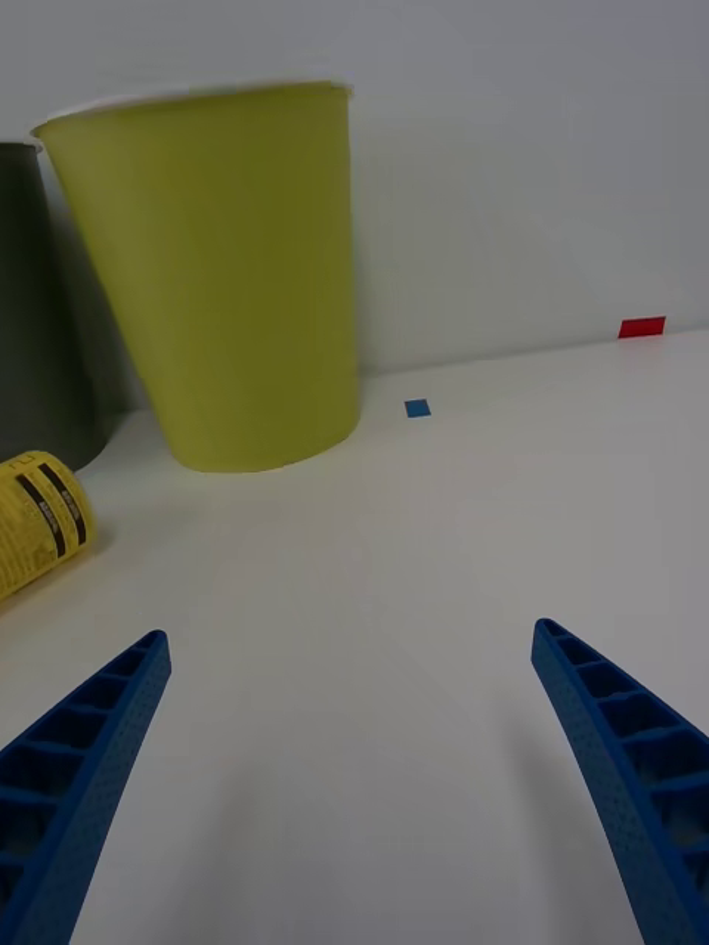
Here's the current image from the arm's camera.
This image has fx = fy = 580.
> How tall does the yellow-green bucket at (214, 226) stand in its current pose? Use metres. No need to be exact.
0.22m.
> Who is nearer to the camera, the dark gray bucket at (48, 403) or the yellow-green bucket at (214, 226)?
The yellow-green bucket.
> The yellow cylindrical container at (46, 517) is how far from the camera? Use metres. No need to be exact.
0.30m.
